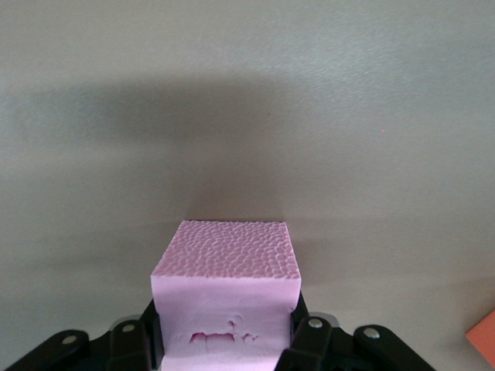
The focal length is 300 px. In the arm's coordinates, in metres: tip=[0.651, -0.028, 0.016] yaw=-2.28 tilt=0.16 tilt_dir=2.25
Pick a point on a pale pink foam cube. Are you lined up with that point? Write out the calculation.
Pale pink foam cube: pixel (226, 278)
Where the gripper would land: (229, 295)
Error right in the image ≈ 0.003 m
Error up in the image ≈ 0.037 m
Image right, in the arm's axes = (cos(yaw), sin(yaw)) = (cos(-2.28), sin(-2.28)) = (-0.651, -0.759)
Image up, in the arm's axes = (-sin(yaw), cos(yaw)) = (0.759, -0.651)
Move = error right · image right + error up · image up = 0.003 · (-0.651, -0.759) + 0.037 · (0.759, -0.651) = (0.026, -0.026) m
New position = tip + move = (0.651, -0.028) + (0.026, -0.026) = (0.677, -0.054) m
Length of the move = √(0.026² + (-0.026)²) = 0.037 m
Lined up (within 0.02 m)? 0.037 ≥ 0.02, so no
